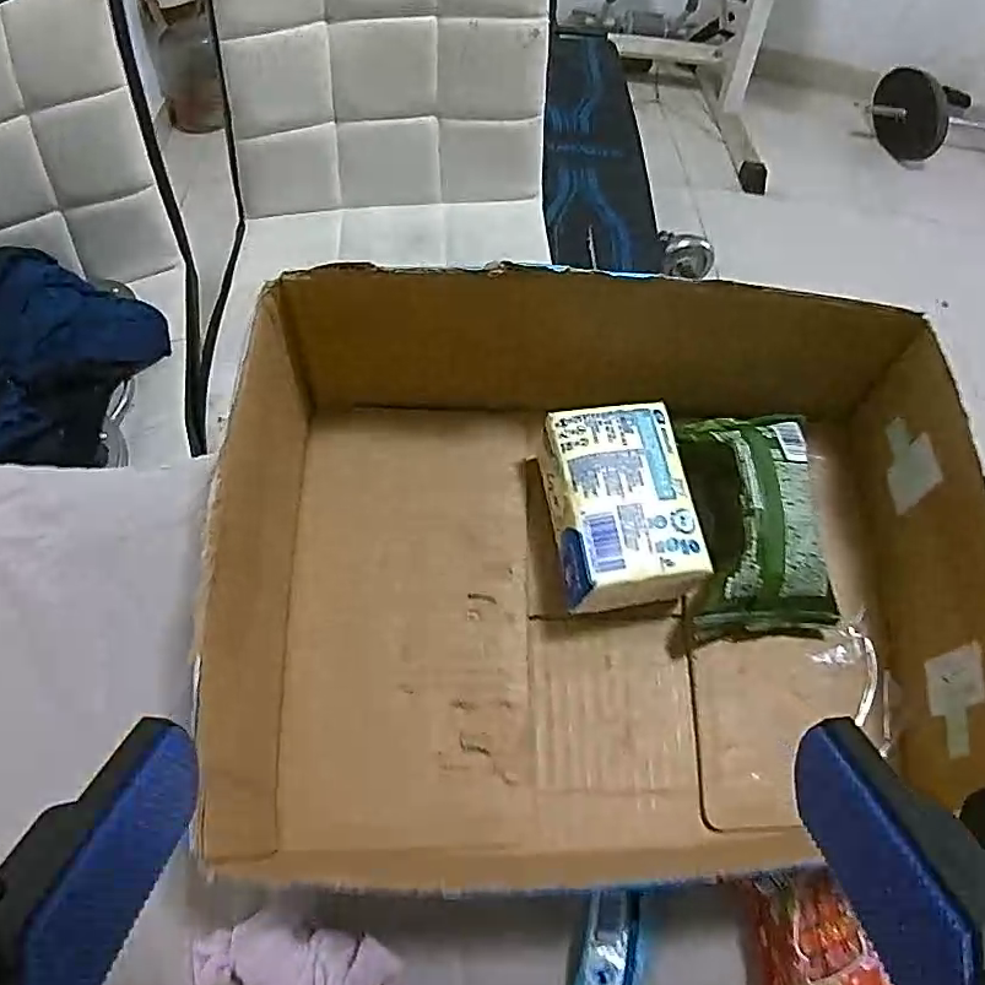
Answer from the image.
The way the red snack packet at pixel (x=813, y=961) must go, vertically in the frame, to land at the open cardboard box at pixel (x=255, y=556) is up.
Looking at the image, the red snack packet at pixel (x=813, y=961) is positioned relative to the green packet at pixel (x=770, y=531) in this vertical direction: down.
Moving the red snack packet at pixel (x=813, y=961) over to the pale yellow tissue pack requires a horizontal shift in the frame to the left.
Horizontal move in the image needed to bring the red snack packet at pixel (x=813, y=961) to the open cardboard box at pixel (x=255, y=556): left.
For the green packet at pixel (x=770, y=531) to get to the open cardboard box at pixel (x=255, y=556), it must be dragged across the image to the left.
